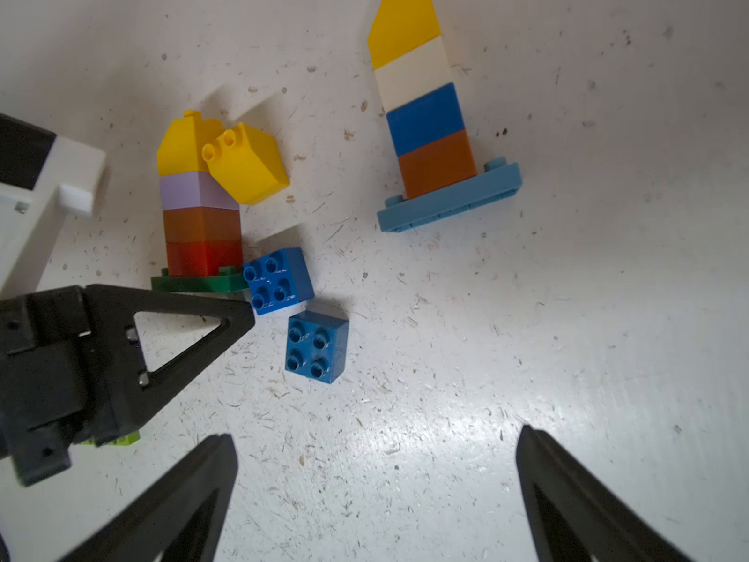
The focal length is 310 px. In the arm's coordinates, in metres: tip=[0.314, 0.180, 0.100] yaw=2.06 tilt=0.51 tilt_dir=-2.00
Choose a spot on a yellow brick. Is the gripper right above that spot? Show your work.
Yellow brick: pixel (242, 159)
Spot straight below the gripper: (424, 357)
Gap right in the image ≈ -0.102 m
Gap up in the image ≈ 0.106 m
Image right, in the arm's axes = (cos(yaw), sin(yaw)) = (cos(2.06), sin(2.06)) = (-0.470, 0.883)
Image up, in the arm's axes = (-sin(yaw), cos(yaw)) = (-0.883, -0.470)
Move = gap right × image right + gap up × image up = -0.102 × (-0.470, 0.883) + 0.106 × (-0.883, -0.470) = (-0.046, -0.140) m
Goal = tip + move = (0.314, 0.180) + (-0.046, -0.140) = (0.268, 0.040) m
Distance to move = √((-0.046)² + (-0.140)²) = 0.147 m
Lined up (within 0.02 m)? 0.147 ≥ 0.02, so no
